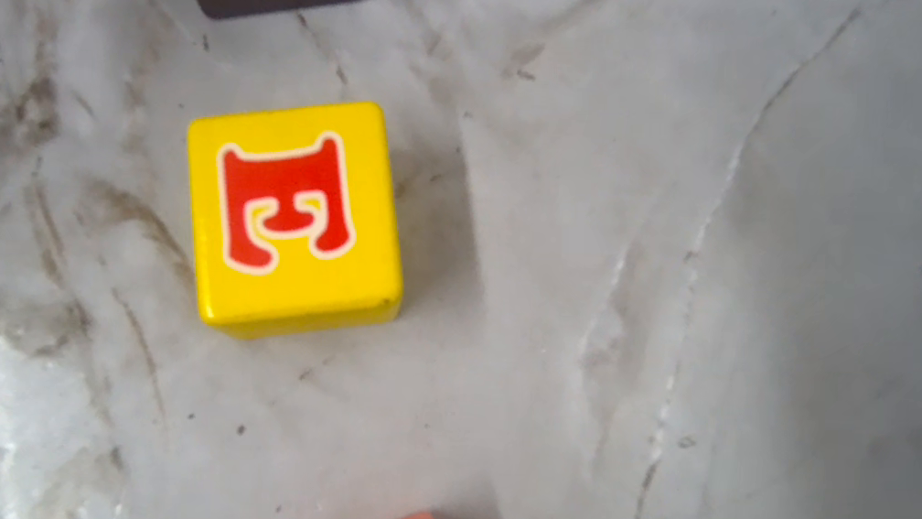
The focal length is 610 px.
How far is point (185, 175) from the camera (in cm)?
10.7
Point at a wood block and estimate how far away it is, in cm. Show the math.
Location: (290, 172)
Edges: (194, 231), (394, 210)
Apparent size = √((394 − 194)² + (231 − 210)²) = 201 px
Physical size ≈ 2.8 cm
Depth = focal length × physical size / apparent size = 610 × 2.8 / 201 = 8.5 cm
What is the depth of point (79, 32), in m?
0.110
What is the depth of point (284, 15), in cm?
11.1
